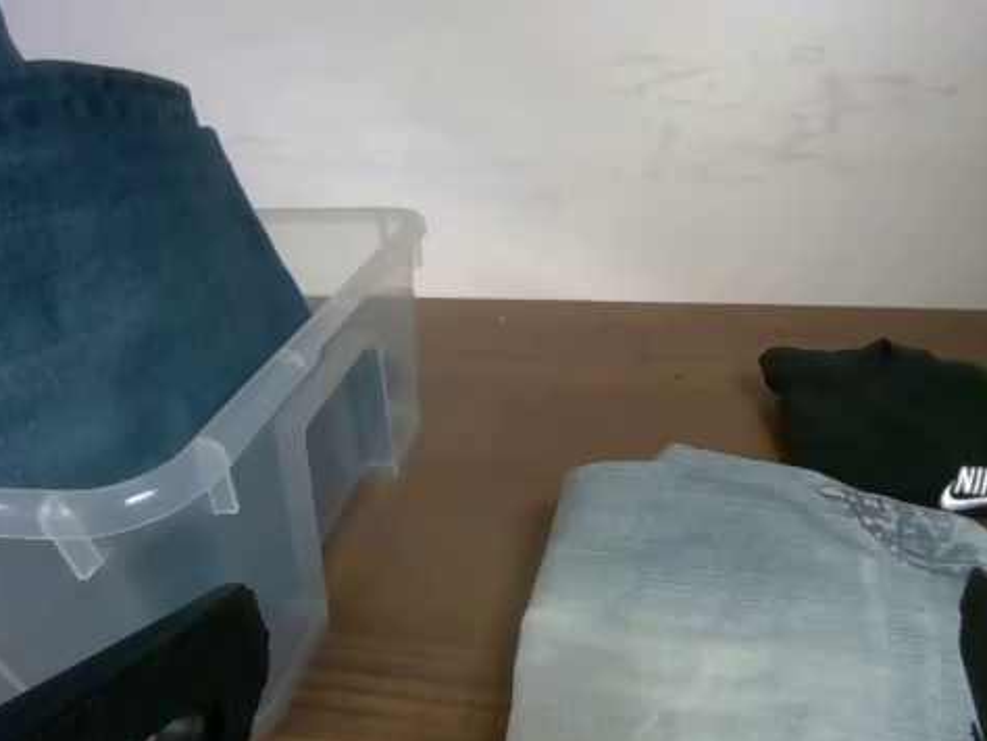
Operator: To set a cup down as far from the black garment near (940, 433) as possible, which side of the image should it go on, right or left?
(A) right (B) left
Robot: B
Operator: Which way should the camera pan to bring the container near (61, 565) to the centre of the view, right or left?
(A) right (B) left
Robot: B
